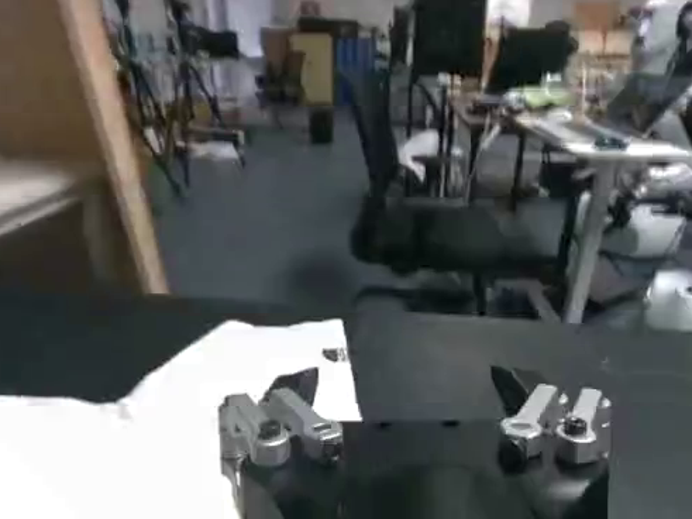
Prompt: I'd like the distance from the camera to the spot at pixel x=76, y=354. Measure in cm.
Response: 47 cm

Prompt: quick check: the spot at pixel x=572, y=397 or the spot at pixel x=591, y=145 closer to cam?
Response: the spot at pixel x=572, y=397

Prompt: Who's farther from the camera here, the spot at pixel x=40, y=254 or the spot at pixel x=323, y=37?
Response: the spot at pixel x=323, y=37

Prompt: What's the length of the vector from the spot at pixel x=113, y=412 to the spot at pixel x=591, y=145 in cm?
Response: 147 cm

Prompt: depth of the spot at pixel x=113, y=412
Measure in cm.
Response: 40 cm

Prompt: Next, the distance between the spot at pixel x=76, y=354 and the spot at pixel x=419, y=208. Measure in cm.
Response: 108 cm

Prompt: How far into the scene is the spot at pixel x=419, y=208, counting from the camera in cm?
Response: 140 cm

